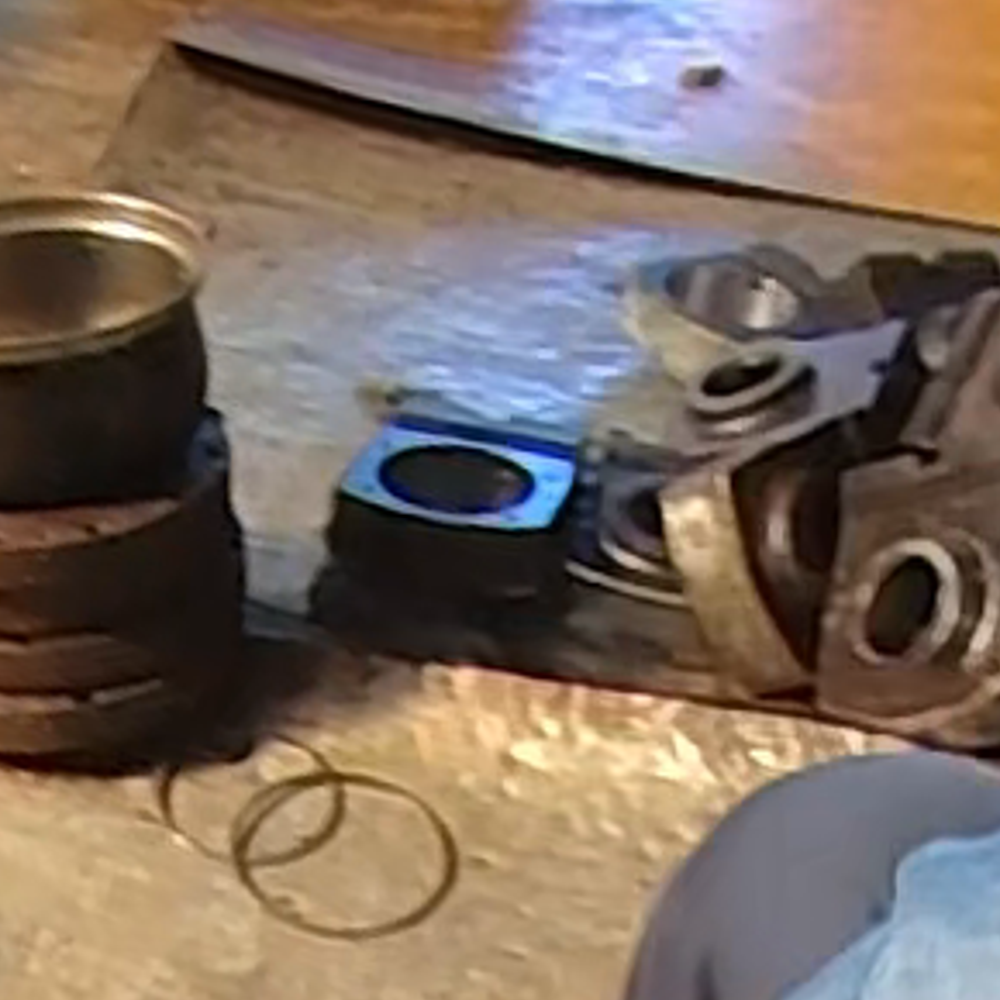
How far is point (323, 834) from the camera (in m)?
1.213
